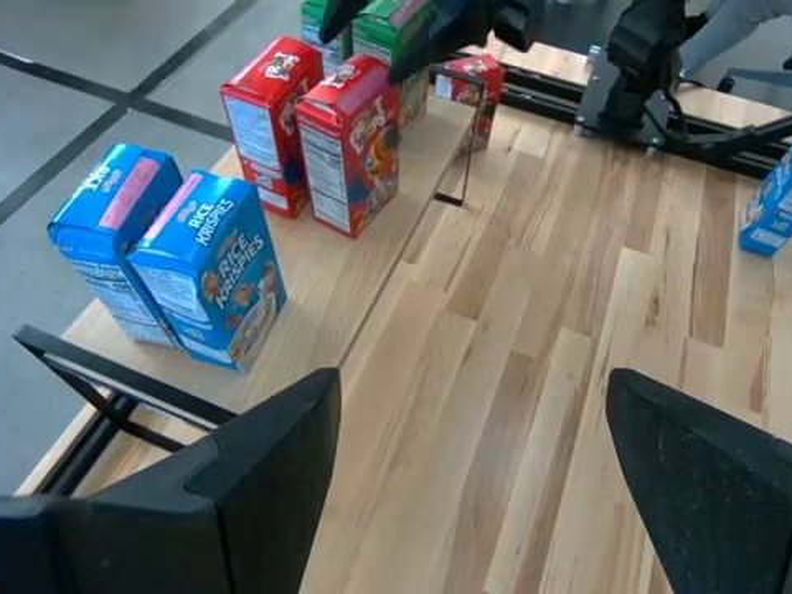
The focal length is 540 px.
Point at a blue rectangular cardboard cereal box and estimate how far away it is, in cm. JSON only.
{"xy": [104, 216], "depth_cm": 29.3}
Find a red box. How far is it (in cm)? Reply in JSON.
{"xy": [350, 108], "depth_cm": 36.0}
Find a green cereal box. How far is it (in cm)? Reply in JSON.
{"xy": [386, 25], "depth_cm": 42.0}
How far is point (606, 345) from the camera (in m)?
0.584
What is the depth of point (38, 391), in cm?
135.4
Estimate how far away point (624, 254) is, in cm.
65.8
